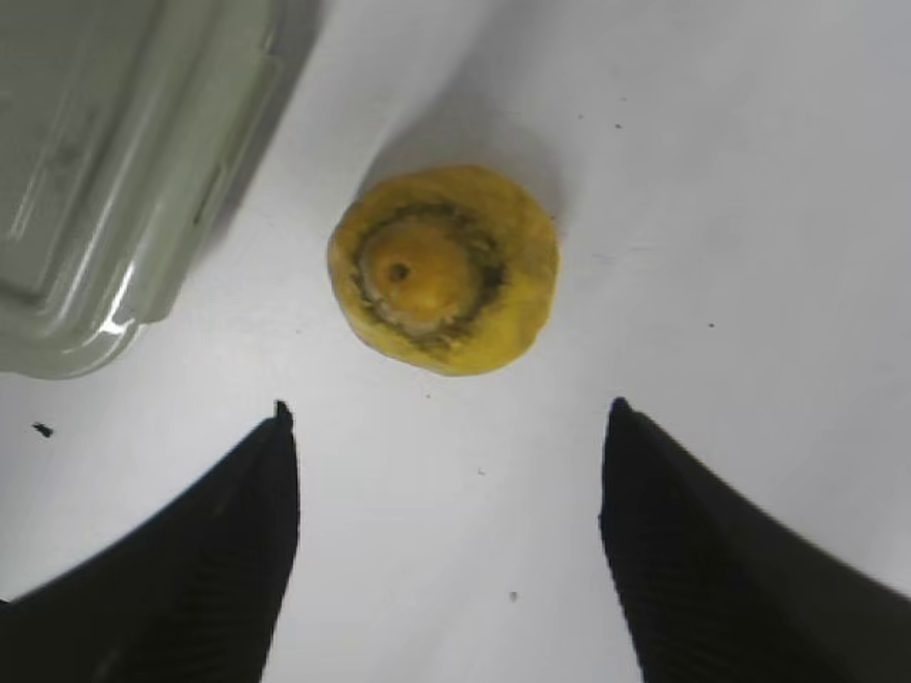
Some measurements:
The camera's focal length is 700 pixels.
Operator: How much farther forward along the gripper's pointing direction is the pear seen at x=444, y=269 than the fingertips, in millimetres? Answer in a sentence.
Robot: The axial distance from the jaws to the pear seen at x=444, y=269 is 76 mm.
